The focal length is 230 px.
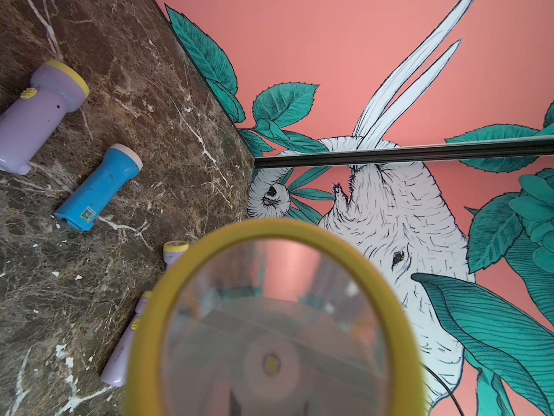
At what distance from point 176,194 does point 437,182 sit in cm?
76.4

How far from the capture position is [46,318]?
0.27 metres

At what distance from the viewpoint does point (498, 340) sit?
1.906 feet

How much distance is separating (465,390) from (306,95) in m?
0.77

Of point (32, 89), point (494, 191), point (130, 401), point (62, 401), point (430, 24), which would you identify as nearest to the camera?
point (130, 401)

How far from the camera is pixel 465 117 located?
0.65 meters

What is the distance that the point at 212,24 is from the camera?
47.8 centimetres

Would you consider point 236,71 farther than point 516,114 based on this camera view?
No

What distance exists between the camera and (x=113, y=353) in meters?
0.34

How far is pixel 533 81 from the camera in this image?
0.54 meters

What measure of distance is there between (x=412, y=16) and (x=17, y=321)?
736 mm

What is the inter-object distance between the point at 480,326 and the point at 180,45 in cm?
93.2

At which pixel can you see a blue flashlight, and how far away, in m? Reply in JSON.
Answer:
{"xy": [99, 187], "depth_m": 0.296}

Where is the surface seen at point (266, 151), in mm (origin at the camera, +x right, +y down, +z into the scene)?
(-43, -205, 893)

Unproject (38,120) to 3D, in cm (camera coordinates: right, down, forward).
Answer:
(-24.7, -8.5, 23.0)

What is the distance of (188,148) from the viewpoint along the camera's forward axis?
1.664 feet

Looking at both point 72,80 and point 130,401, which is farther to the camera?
point 72,80

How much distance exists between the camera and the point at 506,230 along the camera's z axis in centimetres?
65.4
